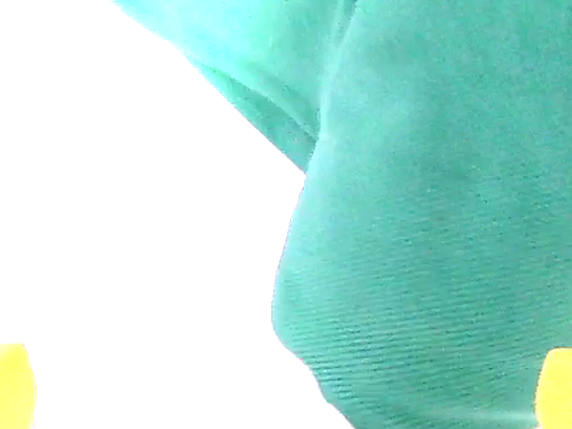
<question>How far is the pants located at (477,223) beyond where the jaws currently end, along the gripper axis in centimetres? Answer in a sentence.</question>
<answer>Only counting the approach direction, the pants located at (477,223) is forward of the fingertip plane by 3.4 cm.</answer>
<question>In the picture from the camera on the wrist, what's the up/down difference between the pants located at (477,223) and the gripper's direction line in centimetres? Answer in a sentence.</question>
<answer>The vertical component of the pants located at (477,223)'s offset from the gripper axis, in the wrist image, is 0.8 cm up.</answer>
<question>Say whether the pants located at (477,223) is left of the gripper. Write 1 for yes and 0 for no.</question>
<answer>0</answer>
